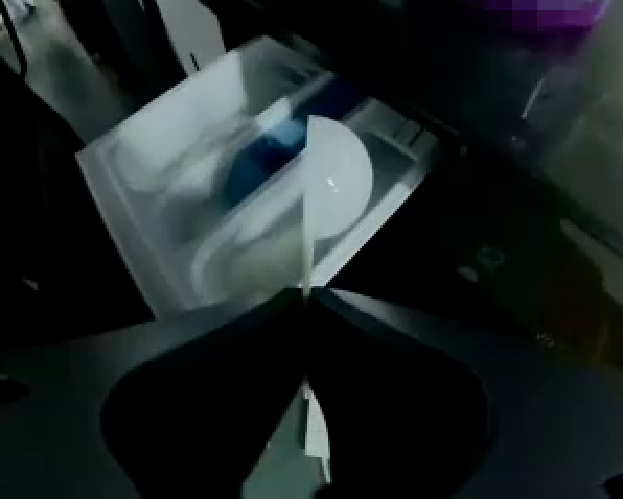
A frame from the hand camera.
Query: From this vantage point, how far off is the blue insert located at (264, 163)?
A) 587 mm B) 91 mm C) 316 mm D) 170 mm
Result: D
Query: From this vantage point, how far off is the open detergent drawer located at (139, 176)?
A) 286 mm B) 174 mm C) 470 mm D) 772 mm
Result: B
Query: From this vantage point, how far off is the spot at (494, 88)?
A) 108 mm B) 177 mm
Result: A
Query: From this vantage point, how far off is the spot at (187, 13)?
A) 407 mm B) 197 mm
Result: A
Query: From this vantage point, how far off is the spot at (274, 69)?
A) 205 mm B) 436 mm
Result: A
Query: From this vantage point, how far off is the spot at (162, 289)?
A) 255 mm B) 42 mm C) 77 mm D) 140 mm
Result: D
